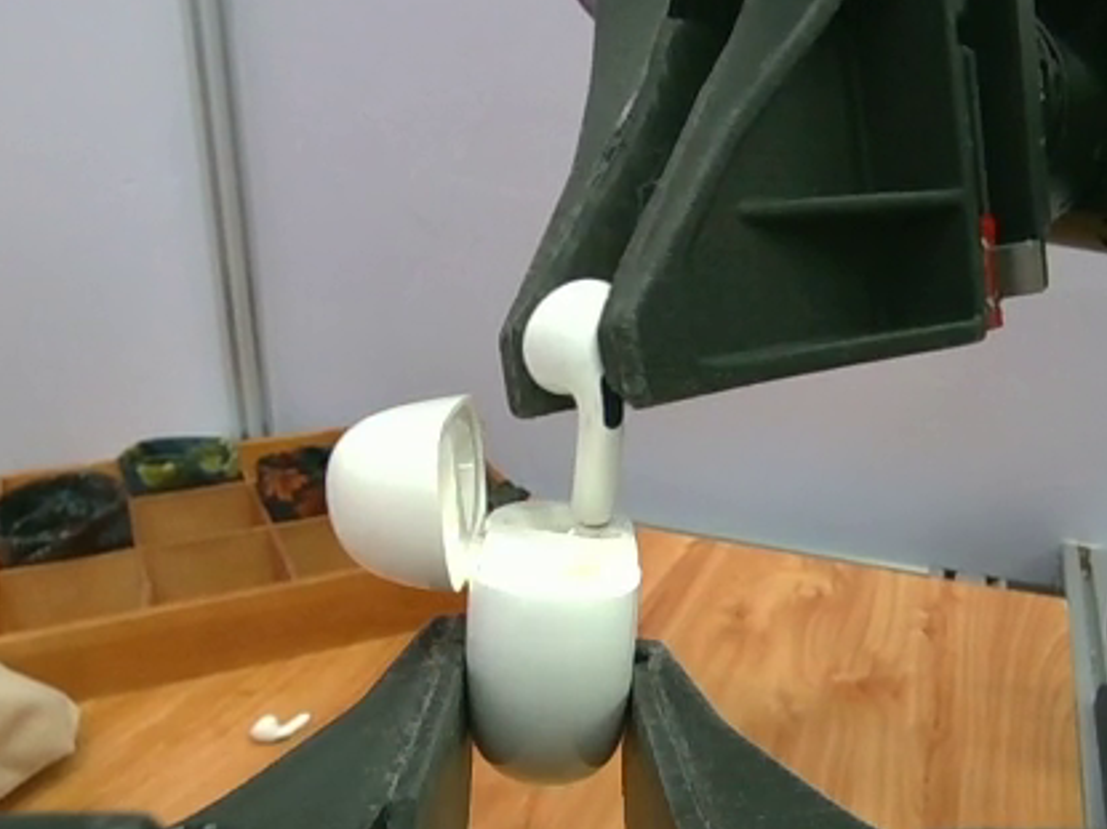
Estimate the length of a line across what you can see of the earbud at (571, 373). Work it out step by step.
Real span ≈ 3.2 cm
Opposite edges: (562, 285), (589, 526)
Span in the image = √((589 - 562)² + (526 - 285)²) = 243 px
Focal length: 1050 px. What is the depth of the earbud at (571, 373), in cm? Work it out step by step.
Distance = focal length · real span / span in the image = 1050 · 3.2 / 243 = 13.8 cm
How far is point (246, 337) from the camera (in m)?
0.98
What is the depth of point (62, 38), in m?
0.75
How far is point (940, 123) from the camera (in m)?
0.17
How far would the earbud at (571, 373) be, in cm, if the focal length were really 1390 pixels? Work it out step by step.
Distance = focal length · real span / span in the image = 1390 · 3.2 / 243 = 18.3 cm
